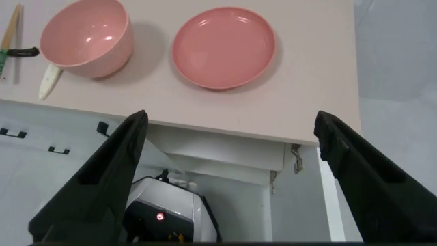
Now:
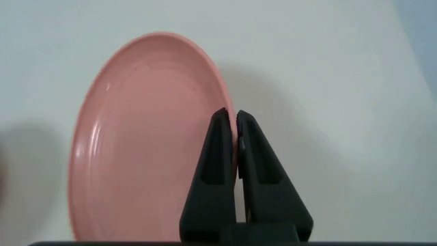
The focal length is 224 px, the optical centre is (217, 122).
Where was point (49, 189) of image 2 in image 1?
[157, 50]
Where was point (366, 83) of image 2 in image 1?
[324, 21]
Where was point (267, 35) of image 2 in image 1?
out of view
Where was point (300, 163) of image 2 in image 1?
[285, 49]
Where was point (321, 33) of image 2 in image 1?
out of view
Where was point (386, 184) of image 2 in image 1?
[320, 59]
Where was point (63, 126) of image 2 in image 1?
[163, 23]
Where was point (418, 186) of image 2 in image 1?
[332, 60]
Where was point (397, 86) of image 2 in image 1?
[337, 24]
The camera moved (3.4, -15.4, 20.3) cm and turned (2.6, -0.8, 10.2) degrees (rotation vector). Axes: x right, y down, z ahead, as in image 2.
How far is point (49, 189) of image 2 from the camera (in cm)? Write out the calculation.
Match in image 1: (157, 50)
Lens distortion: small
With the camera's turn undone = (157, 50) rotated by (-2.6, 0.8, -10.2) degrees = (150, 72)
Parallax in y = 72 − 189 = -117 px
Pixels from centre = 72 − 122 = -50 px
Depth = (focal length × move down − pixels from centre × move ahead) ÷ parallax = (224 × (-15.4) − (-50) × 20.3) ÷ (-117) = (-3449.6 − (-1015)) ÷ (-117) = -2434.6 ÷ (-117) = 20.8 cm
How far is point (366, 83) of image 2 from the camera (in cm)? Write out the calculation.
Match in image 1: (324, 21)
Lens distortion: small
With the camera's turn undone = (324, 21) rotated by (-2.6, 0.8, -10.2) degrees = (307, 15)
Parallax in y = 15 − 83 = -68 px
Pixels from centre = 15 − 122 = -107 px
Depth = (focal length × move down − pixels from centre × move ahead) ÷ parallax = (224 × (-15.4) − (-107) × 20.3) ÷ (-68) = (-3449.6 − (-2172.1)) ÷ (-68) = -1277.5 ÷ (-68) = 18.8 cm
